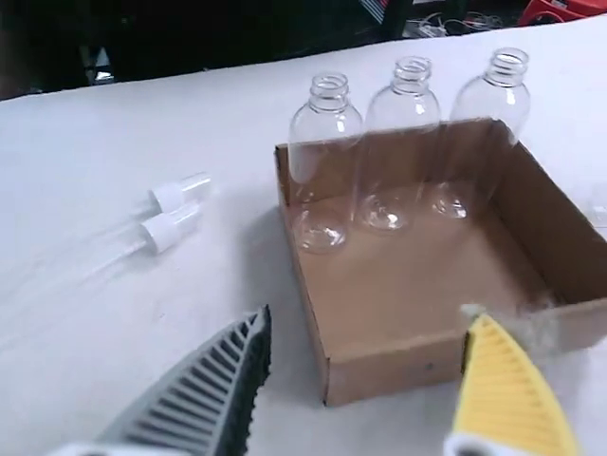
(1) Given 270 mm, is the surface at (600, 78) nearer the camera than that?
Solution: No.
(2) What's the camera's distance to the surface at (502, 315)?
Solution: 302 mm.
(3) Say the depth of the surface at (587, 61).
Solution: 510 mm.
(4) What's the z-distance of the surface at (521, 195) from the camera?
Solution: 337 mm.
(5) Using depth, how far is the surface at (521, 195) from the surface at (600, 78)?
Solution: 266 mm.
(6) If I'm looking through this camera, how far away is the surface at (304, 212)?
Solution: 346 mm.
